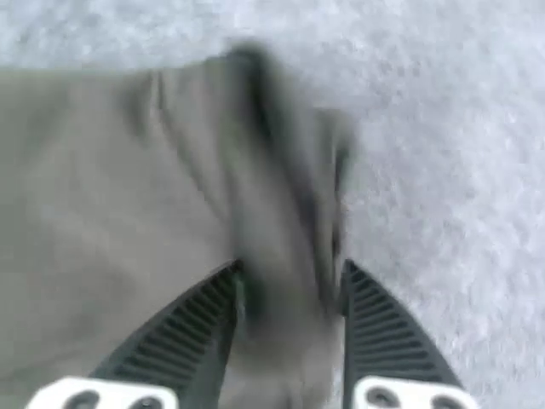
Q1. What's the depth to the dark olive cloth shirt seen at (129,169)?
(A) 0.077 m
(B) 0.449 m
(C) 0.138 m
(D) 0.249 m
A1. C

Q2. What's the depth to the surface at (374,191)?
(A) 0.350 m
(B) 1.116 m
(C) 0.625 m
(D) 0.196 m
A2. D

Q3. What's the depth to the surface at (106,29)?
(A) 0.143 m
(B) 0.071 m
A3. A

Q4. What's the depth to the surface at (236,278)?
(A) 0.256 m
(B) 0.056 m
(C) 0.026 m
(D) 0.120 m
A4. D

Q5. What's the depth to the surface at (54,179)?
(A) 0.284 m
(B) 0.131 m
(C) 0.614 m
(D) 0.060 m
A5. B

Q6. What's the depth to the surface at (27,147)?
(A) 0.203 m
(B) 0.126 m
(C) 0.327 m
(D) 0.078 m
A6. B

